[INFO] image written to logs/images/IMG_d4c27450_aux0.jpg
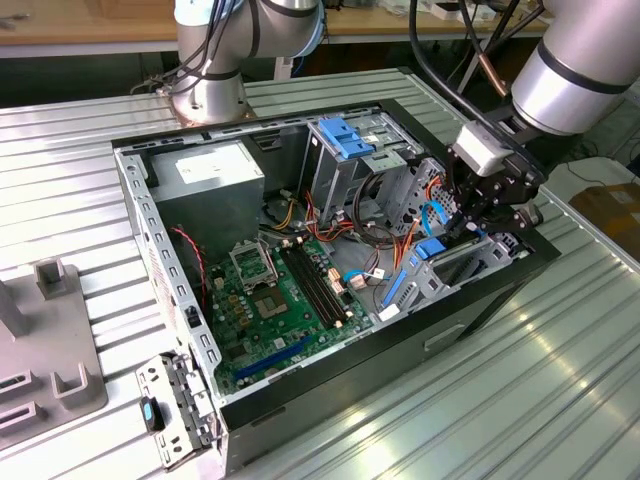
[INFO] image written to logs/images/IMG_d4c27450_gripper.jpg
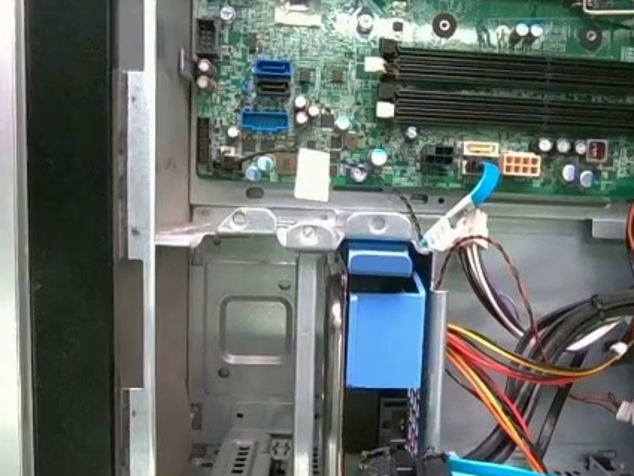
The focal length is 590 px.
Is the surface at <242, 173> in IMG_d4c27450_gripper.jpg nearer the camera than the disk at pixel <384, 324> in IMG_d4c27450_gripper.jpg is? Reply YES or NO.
NO
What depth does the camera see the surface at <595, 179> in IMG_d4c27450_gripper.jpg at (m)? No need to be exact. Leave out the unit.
0.30
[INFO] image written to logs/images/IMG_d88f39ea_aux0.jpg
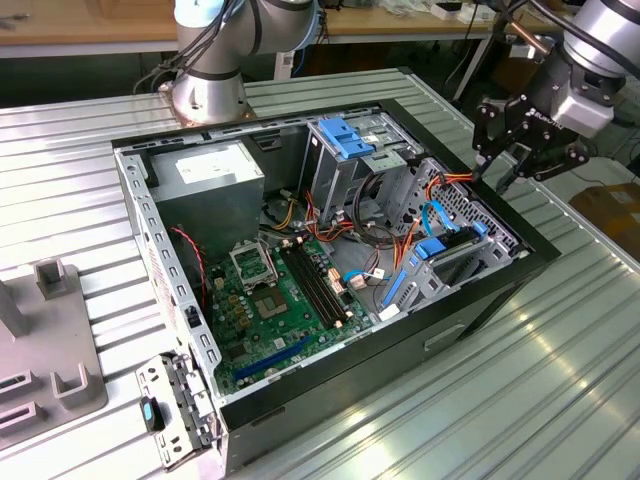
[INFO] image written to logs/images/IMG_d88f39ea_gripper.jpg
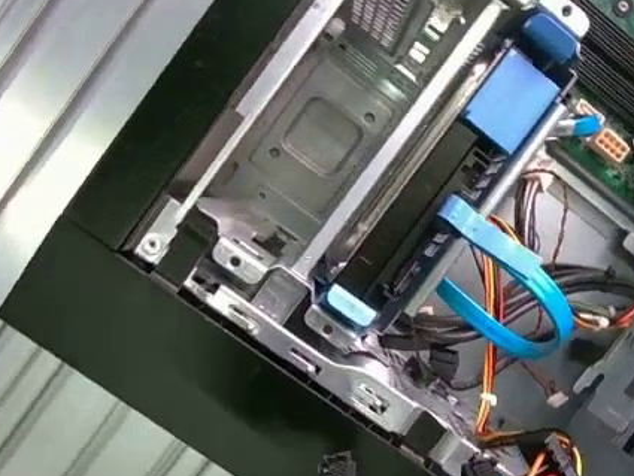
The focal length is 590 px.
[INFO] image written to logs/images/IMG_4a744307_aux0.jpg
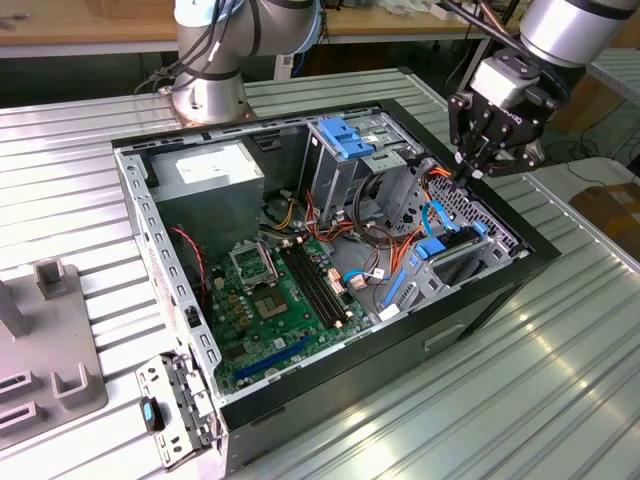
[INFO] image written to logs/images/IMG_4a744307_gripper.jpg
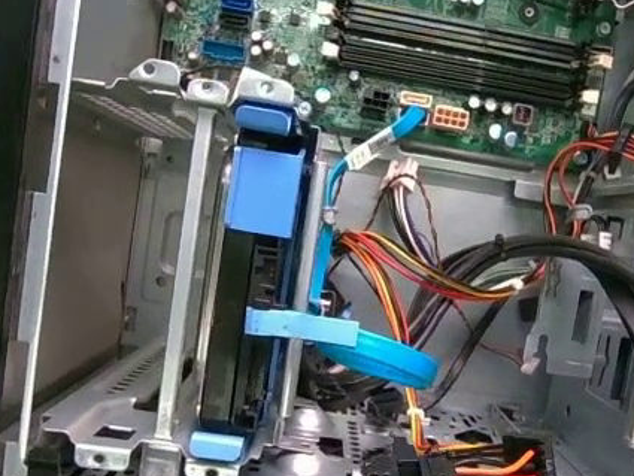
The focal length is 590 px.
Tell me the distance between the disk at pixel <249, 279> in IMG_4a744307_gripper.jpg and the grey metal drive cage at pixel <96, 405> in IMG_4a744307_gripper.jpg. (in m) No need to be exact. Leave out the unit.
0.08
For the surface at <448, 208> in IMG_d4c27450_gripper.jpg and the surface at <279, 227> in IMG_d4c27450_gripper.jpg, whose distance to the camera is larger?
surface at <448, 208> in IMG_d4c27450_gripper.jpg
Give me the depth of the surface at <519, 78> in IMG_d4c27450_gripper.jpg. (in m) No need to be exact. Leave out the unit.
0.29
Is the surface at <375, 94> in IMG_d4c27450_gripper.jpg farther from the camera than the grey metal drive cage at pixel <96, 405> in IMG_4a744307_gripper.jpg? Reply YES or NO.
YES
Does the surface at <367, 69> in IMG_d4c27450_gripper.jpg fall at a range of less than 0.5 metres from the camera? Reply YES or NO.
YES
